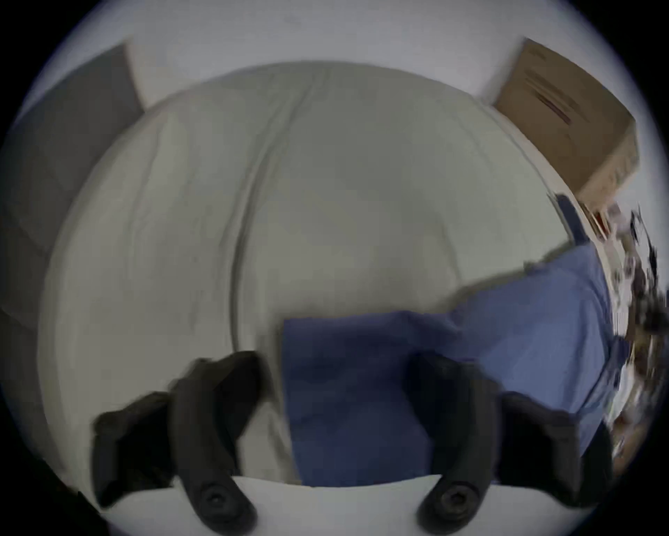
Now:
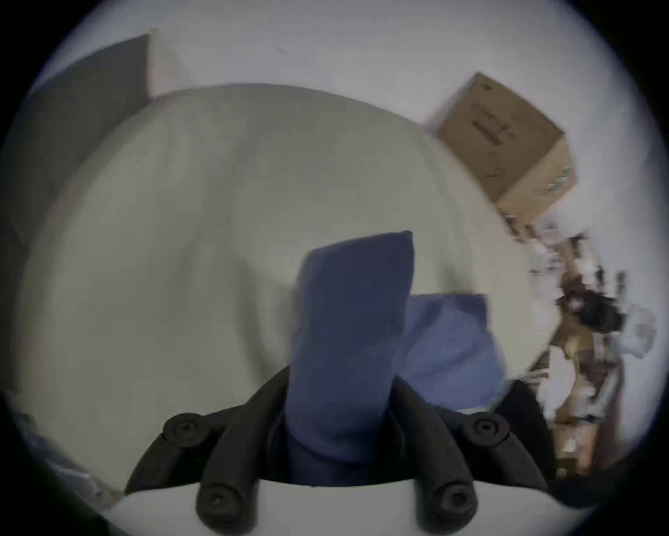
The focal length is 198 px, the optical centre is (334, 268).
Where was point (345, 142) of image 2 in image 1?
[428, 123]
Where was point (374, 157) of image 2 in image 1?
[473, 146]
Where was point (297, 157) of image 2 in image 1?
[375, 155]
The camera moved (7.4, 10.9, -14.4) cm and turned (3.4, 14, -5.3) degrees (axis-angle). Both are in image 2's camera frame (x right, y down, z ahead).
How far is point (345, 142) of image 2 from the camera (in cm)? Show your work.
Same point in image 1: (428, 123)
Lens distortion: too large to triangulate
Estimated depth ≈ 40.9 cm
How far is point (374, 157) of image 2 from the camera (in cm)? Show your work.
Same point in image 1: (473, 146)
Lens distortion: too large to triangulate
Estimated depth ≈ 41.3 cm
